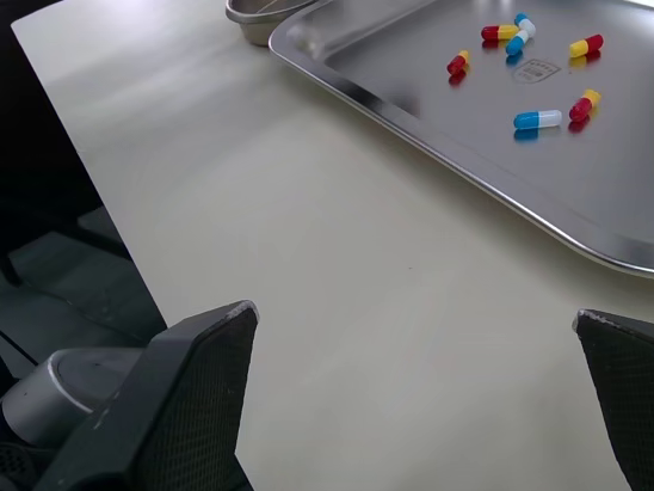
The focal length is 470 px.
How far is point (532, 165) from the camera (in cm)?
20.6
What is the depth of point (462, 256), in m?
0.185
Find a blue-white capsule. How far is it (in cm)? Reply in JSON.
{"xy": [531, 120], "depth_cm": 21.6}
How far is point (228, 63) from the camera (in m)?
0.353
